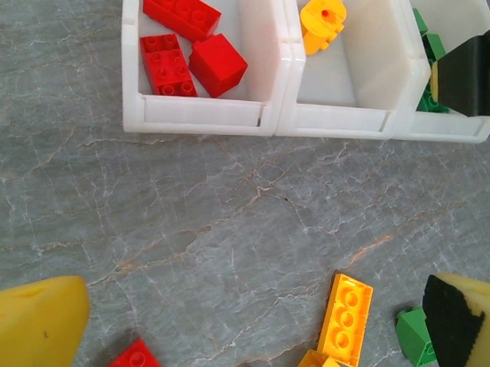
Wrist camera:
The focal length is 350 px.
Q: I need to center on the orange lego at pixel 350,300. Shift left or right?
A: right
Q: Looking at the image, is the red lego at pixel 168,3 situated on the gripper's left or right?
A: left
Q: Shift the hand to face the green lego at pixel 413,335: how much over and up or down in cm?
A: 13.3cm right, 17.7cm down
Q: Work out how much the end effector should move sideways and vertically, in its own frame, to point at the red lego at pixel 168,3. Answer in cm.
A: 7.4cm left, 6.6cm up
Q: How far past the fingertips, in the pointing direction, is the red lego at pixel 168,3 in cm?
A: about 26.8cm
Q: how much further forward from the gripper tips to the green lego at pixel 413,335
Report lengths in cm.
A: about 12.6cm
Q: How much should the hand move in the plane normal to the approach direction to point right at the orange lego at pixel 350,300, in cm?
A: 8.2cm right, 15.2cm down
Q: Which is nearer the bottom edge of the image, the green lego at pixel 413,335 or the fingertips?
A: the green lego at pixel 413,335
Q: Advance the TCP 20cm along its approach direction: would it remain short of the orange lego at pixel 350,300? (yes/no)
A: no
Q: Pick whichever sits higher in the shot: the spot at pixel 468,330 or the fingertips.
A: the fingertips
